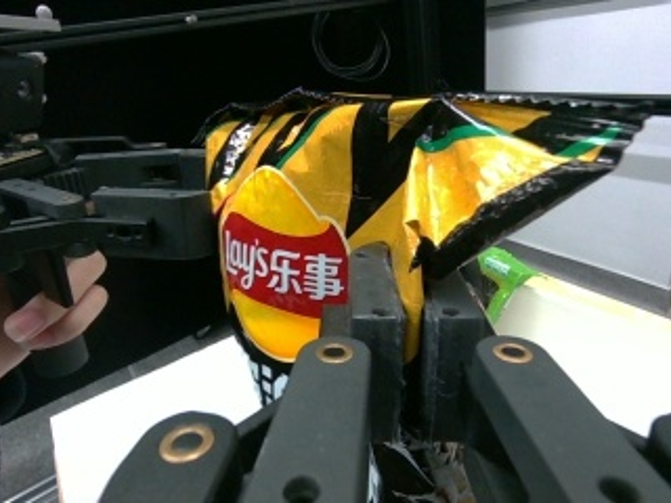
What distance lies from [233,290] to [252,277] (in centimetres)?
1.4

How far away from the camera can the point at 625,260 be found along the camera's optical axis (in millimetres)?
1447

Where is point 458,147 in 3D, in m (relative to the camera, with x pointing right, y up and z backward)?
(0.025, 0.021, -0.091)

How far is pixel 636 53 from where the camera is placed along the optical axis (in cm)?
117.1

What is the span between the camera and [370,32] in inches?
58.42

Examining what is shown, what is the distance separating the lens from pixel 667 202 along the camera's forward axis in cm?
127.4

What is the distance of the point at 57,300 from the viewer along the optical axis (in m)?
0.18

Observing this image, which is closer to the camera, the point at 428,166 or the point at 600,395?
the point at 428,166

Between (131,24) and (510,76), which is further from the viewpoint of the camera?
(510,76)

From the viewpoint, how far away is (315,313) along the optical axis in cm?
11.4

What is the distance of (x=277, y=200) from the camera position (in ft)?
0.40

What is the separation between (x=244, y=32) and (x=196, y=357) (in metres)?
1.03

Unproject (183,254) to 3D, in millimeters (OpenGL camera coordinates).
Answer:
(-52, -1, -160)

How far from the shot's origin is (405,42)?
1.48m

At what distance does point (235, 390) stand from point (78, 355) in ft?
0.84

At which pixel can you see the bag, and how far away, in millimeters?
(332,210), 115 millimeters

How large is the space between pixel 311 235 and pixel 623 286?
166.1 cm

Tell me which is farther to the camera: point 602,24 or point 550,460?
point 602,24
